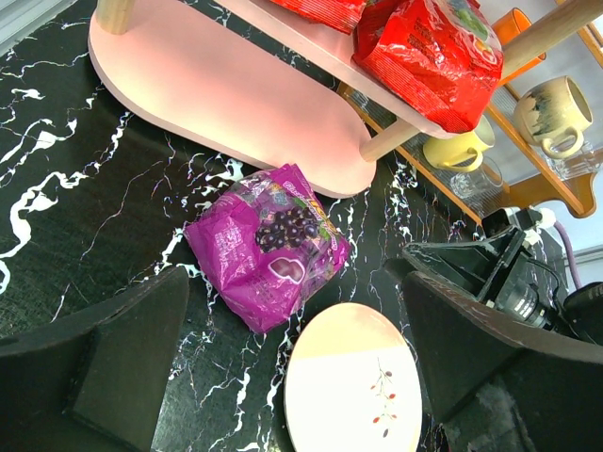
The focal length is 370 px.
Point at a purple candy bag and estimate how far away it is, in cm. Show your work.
Pixel: (267, 245)
Opposite edges: (229, 188), (305, 301)
Size in the image = √((305 - 229)² + (301 - 188)²) = 136 px
Real size ≈ 14.1 cm
Depth = focal length · real size / size in the image = 370 · 14.1 / 136 = 38.4 cm
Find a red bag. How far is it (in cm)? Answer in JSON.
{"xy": [431, 51], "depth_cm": 28.2}
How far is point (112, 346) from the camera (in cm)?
8.5
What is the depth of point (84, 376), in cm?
7.3
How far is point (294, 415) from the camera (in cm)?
36.9
